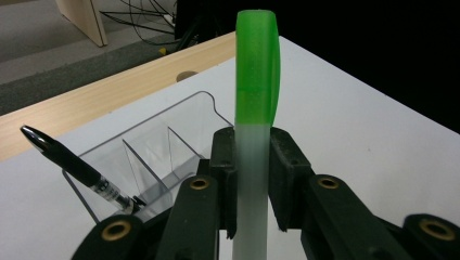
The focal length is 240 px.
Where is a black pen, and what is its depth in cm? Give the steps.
Position in the image: (53, 150)
Edge pixels: (74, 177), (85, 161)
Apparent size = sqrt((85 - 74)**2 + (177 - 161)**2) = 19 px
Physical size ~ 1.2 cm
Distance = focal length * physical size / apparent size = 240 * 1.2 / 19 = 15.2 cm
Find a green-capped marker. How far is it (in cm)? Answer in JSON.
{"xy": [260, 117], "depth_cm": 8.1}
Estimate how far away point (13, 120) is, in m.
0.318
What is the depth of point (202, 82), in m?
0.392
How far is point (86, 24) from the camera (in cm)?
155.6
